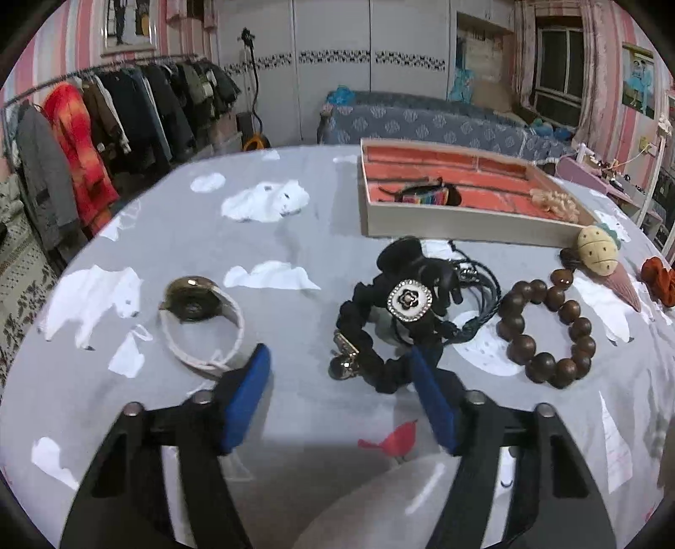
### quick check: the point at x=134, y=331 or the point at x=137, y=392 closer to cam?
The point at x=137, y=392

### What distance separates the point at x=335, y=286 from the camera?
7.4 inches

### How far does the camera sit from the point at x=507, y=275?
7.6 inches

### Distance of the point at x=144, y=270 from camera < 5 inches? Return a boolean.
False

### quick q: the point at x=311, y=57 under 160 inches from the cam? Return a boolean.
True

